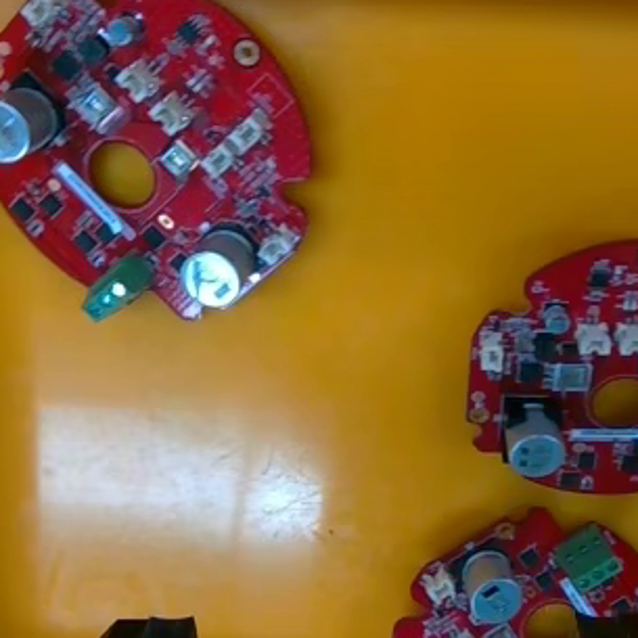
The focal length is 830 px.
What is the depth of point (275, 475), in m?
0.260
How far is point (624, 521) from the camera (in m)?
0.265
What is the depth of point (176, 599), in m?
0.278
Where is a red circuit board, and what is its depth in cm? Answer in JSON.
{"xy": [189, 72], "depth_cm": 20.4}
